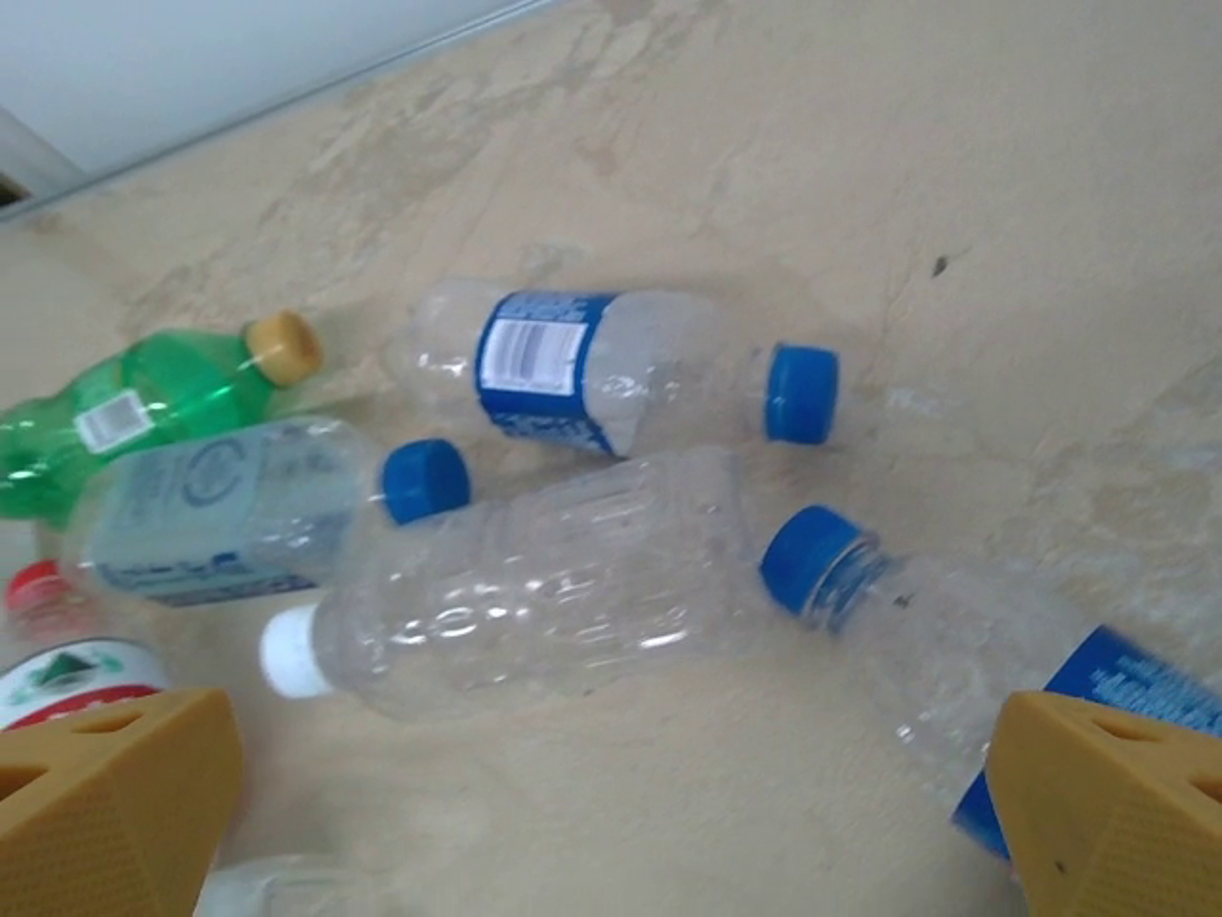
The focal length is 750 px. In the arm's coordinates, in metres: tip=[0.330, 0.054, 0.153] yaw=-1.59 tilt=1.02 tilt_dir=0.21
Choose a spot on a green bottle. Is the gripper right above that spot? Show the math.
Green bottle: at (180, 386)
Where the gripper would land: (792, 809)
Offset right in the image ≈ -0.227 m
Offset up in the image ≈ 0.161 m
Image right, in the arm's axes = (cos(yaw), sin(yaw)) = (cos(-1.59), sin(-1.59)) = (-0.019, -1.000)
Image up, in the arm's axes = (-sin(yaw), cos(yaw)) = (1.000, -0.019)
Move = offset right × image right + offset up × image up = -0.227 × (-0.019, -1.000) + 0.161 × (1.000, -0.019) = (0.165, 0.224) m
New position = tip + move = (0.330, 0.054) + (0.165, 0.224) = (0.495, 0.278) m
Distance to move = √(0.165² + 0.224²) = 0.278 m
Lined up (within 0.02 m)? 0.278 ≥ 0.02, so no
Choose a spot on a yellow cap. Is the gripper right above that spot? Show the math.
Yellow cap: at (281, 342)
Where the gripper would land: (792, 809)
Offset right in the image ≈ -0.186 m
Offset up in the image ≈ 0.179 m
Image right, in the arm's axes = (cos(yaw), sin(yaw)) = (cos(-1.59), sin(-1.59)) = (-0.019, -1.000)
Image up, in the arm's axes = (-sin(yaw), cos(yaw)) = (1.000, -0.019)
Move = offset right × image right + offset up × image up = -0.186 × (-0.019, -1.000) + 0.179 × (1.000, -0.019) = (0.183, 0.183) m
New position = tip + move = (0.330, 0.054) + (0.183, 0.183) = (0.513, 0.237) m
Distance to move = √(0.183² + 0.183²) = 0.259 m
Lined up (within 0.02 m)? 0.259 ≥ 0.02, so no
